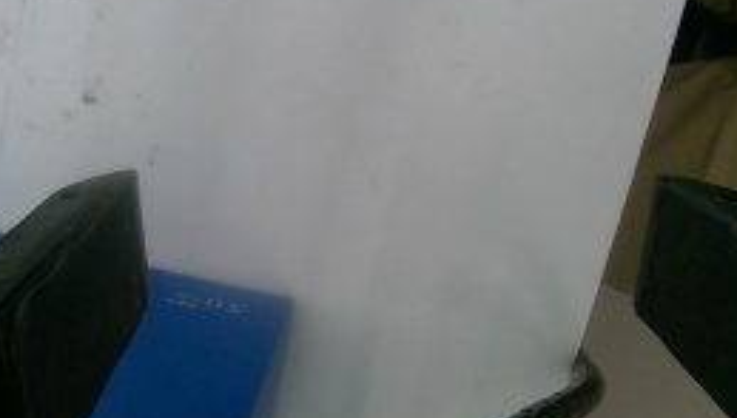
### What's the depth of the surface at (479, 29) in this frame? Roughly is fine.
11 inches.

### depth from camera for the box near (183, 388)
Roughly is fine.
8 inches.

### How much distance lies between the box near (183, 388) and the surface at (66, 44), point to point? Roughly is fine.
7 inches.

